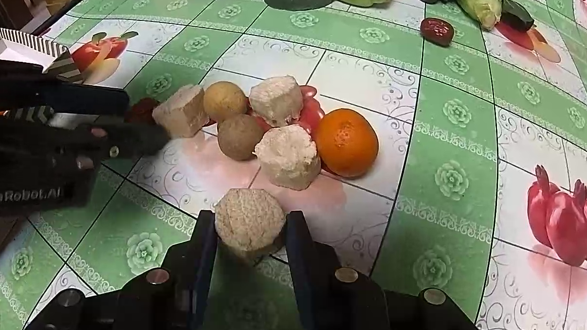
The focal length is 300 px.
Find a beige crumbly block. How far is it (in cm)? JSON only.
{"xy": [249, 221], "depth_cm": 11.2}
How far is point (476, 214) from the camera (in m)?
0.11
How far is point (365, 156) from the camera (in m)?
0.12
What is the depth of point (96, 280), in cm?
12.4
